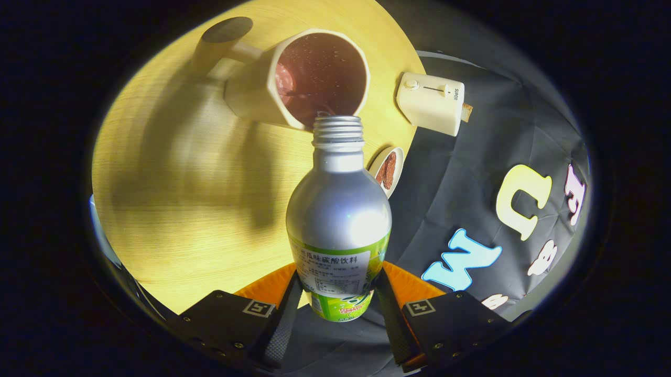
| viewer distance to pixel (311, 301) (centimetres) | 12.1 |
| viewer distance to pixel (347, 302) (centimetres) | 10.6 |
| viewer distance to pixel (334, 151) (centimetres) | 8.2 |
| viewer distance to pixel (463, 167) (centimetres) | 55.3 |
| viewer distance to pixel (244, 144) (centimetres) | 16.8 |
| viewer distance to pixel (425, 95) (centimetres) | 30.1 |
